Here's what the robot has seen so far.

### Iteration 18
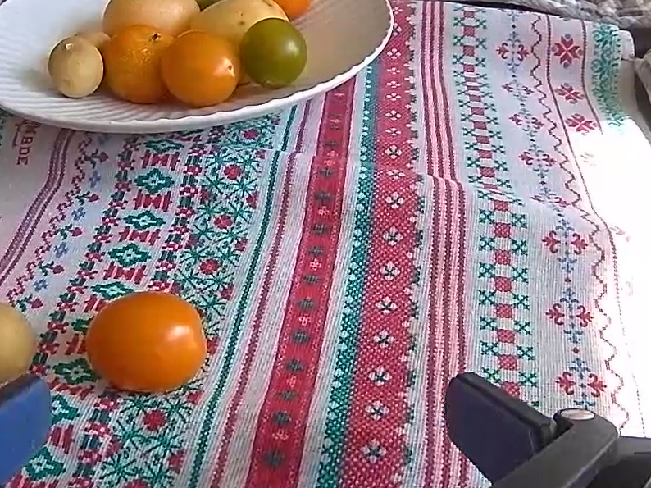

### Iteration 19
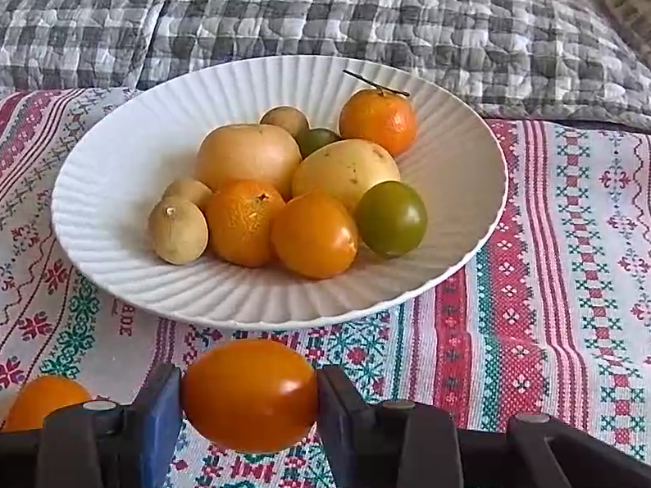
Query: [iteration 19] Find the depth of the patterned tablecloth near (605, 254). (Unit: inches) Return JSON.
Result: {"estimate_in": 10}
